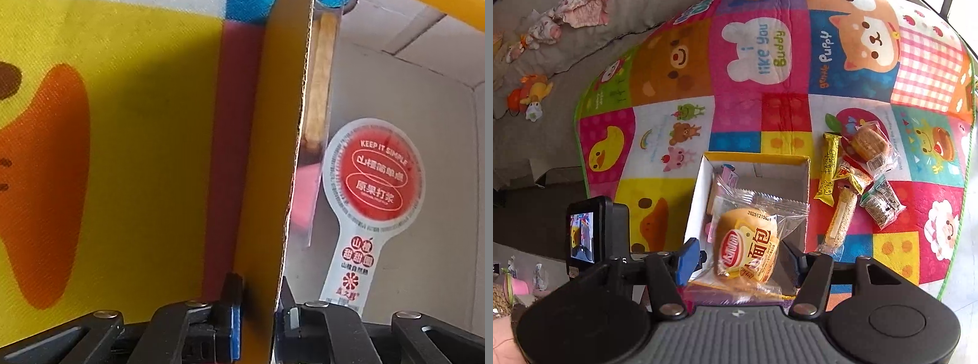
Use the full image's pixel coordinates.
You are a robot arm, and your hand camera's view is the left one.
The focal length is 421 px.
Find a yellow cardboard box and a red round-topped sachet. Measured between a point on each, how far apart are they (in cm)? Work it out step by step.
Yellow cardboard box: at (285, 129), depth ≈ 13.8 cm
Red round-topped sachet: at (371, 195), depth ≈ 20.6 cm
Offset in the image plane ≈ 5.5 cm
Depth offset = 20.6 − 13.8 = 6.8 cm
Total distance = √(offset in the image plane² + depth offset²) = √(5.5² + 6.8²) = 8.7 cm
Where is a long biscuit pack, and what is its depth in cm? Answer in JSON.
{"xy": [321, 78], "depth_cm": 18.2}
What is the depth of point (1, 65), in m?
0.17
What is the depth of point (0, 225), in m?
0.16
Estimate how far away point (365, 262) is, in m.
0.20
